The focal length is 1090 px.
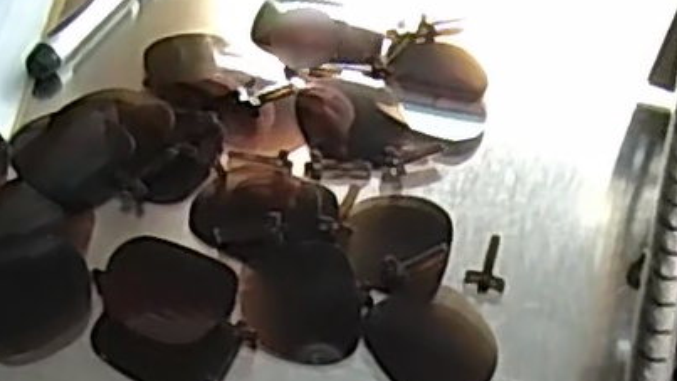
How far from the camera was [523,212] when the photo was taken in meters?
0.497

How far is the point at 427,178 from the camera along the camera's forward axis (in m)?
0.512

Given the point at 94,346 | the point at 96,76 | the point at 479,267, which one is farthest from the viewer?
the point at 96,76

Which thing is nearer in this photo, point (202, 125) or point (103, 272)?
point (103, 272)

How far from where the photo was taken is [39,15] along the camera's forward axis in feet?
1.823

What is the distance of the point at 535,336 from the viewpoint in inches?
17.87

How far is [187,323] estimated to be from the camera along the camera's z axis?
43.8 cm

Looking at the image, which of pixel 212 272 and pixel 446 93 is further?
pixel 446 93

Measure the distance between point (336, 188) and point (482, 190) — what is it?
6.7 centimetres

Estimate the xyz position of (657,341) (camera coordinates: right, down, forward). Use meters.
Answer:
(0.110, 0.052, 0.386)

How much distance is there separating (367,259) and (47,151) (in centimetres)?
19.5

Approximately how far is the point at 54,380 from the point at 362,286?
0.423ft

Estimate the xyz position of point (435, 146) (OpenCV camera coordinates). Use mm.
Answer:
(45, -20, 510)

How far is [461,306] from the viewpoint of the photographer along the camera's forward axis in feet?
1.499

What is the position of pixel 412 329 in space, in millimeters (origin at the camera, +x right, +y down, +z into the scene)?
(30, 57, 449)

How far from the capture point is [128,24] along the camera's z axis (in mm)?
569

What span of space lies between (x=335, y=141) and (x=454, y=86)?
4.01 inches

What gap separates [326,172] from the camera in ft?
1.647

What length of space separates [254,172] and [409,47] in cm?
11.7

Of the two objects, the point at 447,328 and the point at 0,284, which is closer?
the point at 447,328

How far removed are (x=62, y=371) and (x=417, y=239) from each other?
159 mm

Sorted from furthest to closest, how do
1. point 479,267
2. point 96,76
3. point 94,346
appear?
1. point 96,76
2. point 479,267
3. point 94,346

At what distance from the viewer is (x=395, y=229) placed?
479 mm
